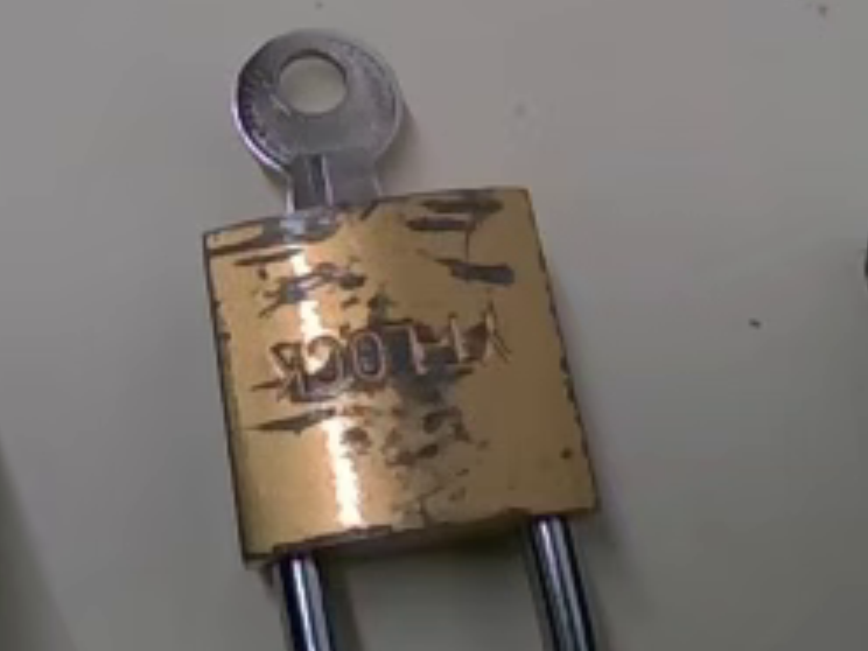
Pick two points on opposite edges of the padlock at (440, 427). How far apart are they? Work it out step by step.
Physical size ≈ 2.4 cm
Opposite edges: (232, 457), (575, 408)
Size in pixels = sqrt((575 - 232)^2 + (457 - 408)^2) = 346 px
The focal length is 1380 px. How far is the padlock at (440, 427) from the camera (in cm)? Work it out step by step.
Distance from the camera = focal length * physical size / size in pixels = 1380 * 2.4 / 346 = 9.6 cm
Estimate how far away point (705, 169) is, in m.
0.11
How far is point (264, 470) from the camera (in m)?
0.09
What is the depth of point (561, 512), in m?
0.09
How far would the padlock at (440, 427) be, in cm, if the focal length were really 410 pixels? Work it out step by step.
Distance from the camera = focal length * physical size / size in pixels = 410 * 2.4 / 346 = 2.8 cm
